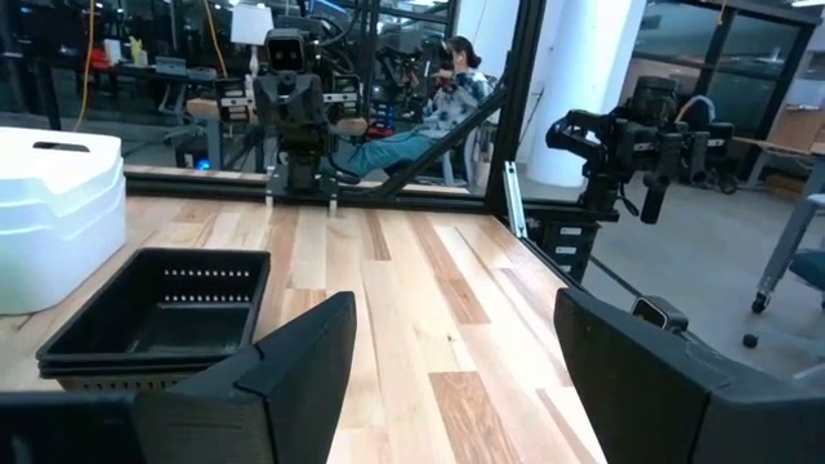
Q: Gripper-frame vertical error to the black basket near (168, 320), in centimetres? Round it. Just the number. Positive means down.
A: 15
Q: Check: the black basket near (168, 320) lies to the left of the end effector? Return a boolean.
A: true
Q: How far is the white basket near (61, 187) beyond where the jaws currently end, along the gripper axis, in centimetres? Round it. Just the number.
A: 25
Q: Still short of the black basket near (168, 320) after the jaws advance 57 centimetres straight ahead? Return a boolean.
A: false
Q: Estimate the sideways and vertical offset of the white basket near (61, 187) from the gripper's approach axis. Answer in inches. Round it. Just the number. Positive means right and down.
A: -13, 1
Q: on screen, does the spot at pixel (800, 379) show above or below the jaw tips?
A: below
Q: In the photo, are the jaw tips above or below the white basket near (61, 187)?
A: below
